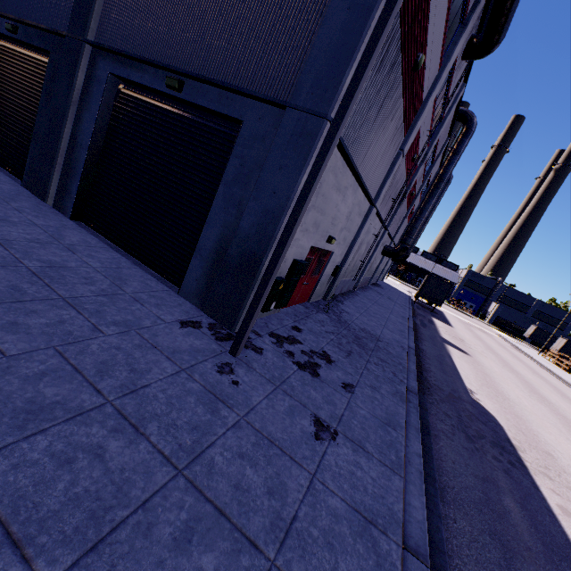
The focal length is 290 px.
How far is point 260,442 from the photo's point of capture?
3.96 metres

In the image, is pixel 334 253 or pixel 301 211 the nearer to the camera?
pixel 301 211

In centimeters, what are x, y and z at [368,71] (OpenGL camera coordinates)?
(131, 339, -453)

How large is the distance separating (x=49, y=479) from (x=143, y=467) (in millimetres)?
772

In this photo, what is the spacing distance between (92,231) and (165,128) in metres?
4.02

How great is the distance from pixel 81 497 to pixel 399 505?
3895 mm

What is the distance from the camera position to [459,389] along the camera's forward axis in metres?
11.1

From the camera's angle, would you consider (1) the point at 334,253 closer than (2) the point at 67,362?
No

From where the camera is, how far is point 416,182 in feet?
73.9

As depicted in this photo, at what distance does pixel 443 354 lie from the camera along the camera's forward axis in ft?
51.3

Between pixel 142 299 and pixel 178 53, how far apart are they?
242 inches

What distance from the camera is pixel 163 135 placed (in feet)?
25.8

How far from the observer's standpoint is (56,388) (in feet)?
11.0

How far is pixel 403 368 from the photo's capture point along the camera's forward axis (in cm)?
964

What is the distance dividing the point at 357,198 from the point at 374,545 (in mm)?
9783

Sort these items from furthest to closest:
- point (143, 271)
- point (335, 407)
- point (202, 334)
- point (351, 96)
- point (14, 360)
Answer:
point (143, 271)
point (202, 334)
point (335, 407)
point (351, 96)
point (14, 360)

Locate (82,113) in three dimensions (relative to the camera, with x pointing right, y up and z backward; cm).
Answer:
(-614, 520, -864)

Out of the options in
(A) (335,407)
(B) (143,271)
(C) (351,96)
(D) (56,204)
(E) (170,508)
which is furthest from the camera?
(D) (56,204)

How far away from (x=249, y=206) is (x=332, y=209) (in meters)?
3.50

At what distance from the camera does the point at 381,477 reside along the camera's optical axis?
435 cm

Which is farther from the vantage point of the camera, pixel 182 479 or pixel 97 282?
pixel 97 282

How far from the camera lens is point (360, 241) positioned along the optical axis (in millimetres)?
15188

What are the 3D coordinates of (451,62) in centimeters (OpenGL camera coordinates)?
(686, 923, -1184)
